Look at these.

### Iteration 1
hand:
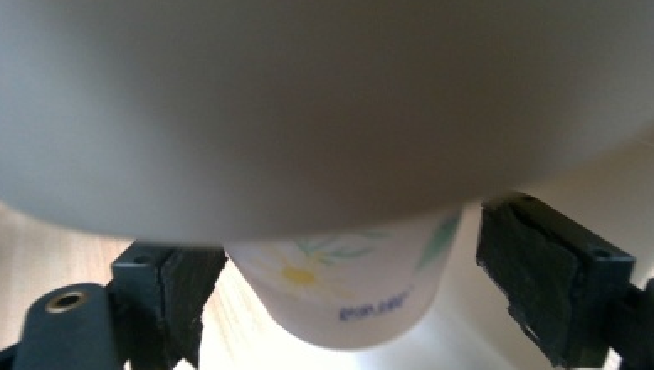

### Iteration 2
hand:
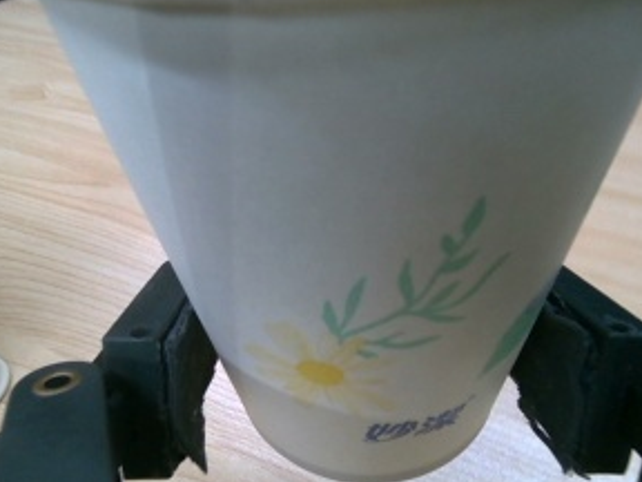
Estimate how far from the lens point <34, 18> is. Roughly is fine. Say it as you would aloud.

fifty centimetres

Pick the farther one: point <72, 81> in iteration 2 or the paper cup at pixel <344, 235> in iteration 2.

point <72, 81> in iteration 2

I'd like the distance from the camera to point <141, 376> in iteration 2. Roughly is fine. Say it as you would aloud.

seven centimetres

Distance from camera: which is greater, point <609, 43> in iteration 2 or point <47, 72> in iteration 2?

point <47, 72> in iteration 2

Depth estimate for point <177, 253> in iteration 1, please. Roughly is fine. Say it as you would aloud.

seven centimetres

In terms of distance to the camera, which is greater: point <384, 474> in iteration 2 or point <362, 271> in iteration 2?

point <384, 474> in iteration 2

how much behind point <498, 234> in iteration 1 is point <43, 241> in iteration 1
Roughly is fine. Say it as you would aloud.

nineteen centimetres

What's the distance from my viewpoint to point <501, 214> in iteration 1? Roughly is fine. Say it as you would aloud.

nine centimetres

